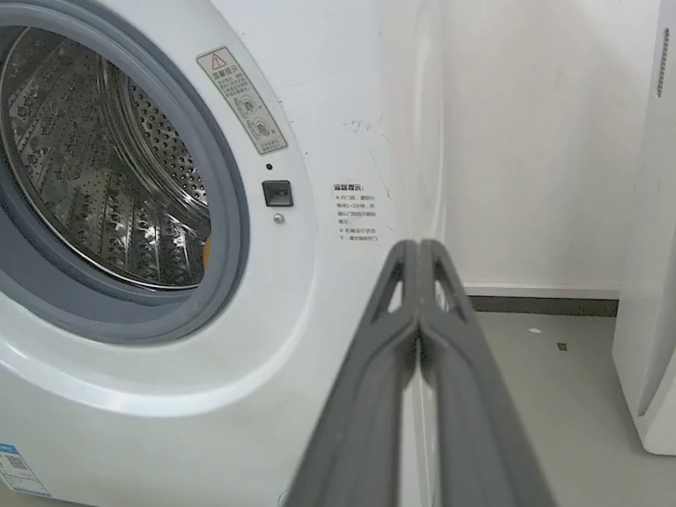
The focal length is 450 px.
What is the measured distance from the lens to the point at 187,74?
0.347 meters

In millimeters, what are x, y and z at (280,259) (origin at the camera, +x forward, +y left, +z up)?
(405, 48, -4)

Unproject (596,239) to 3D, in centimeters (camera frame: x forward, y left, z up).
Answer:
(81.2, -50.3, 2.6)

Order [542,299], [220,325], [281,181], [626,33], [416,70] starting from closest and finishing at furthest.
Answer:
[281,181] < [416,70] < [220,325] < [626,33] < [542,299]

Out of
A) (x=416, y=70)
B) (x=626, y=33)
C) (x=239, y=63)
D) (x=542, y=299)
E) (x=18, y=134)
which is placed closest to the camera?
(x=239, y=63)

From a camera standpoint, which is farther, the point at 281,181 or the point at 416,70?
the point at 416,70

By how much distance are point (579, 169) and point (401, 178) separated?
59.5 centimetres

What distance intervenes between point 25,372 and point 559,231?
0.845 meters

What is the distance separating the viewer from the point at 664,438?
1.877 feet

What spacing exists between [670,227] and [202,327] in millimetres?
533

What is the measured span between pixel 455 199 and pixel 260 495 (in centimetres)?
59.1

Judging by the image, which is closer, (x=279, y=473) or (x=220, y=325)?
(x=220, y=325)

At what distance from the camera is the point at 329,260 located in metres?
0.366

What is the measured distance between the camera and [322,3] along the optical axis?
0.905 ft

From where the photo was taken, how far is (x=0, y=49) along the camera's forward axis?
458mm

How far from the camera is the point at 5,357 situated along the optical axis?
56.8cm

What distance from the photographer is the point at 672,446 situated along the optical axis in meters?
0.576

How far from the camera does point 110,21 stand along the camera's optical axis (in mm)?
346

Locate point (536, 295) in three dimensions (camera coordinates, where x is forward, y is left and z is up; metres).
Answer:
(0.907, -0.418, -0.090)

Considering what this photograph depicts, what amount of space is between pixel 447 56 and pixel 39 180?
620 mm

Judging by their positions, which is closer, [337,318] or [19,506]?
[337,318]

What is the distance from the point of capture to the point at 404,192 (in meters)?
0.337

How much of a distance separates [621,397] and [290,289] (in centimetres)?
62.3
